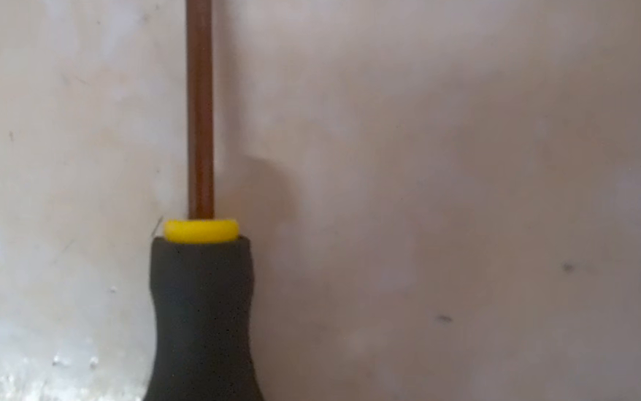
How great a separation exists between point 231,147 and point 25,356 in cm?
6.1

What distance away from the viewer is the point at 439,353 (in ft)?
0.339

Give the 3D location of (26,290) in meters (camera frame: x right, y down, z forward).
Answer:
(-0.062, 0.018, 0.093)

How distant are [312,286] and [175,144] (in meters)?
0.038

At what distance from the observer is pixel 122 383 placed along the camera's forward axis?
0.315 ft

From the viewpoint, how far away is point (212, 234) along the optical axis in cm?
8.0

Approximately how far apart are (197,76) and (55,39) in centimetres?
3.1

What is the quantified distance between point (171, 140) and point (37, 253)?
0.036m

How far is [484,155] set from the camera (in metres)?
0.101

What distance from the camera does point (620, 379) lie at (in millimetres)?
106

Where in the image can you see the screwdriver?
(204, 359)

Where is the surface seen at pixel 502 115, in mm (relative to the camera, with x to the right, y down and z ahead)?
(31, -15, 101)

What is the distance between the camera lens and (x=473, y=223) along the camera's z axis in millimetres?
102

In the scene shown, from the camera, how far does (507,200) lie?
10.3 centimetres

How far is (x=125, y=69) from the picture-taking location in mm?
91
